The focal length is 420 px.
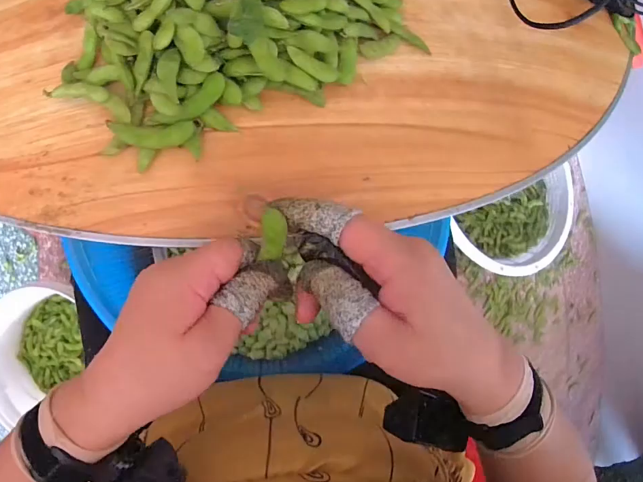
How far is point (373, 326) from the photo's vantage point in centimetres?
20.1

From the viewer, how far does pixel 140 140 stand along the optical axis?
24.5cm

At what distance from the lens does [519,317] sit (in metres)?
1.13

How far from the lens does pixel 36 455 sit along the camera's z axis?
0.17 metres

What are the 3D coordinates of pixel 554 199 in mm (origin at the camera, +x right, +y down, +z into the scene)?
(614, -118, 956)

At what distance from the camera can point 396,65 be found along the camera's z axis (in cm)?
29.1

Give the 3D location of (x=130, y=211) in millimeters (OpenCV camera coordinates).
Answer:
(-125, -21, 257)

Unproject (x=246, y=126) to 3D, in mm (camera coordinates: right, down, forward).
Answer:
(-46, -76, 269)

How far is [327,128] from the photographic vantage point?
27.8 centimetres

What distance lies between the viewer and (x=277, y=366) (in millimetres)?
423

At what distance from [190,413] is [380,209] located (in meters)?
0.24

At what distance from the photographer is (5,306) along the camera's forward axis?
0.61 meters

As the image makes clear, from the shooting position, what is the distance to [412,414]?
0.839 feet
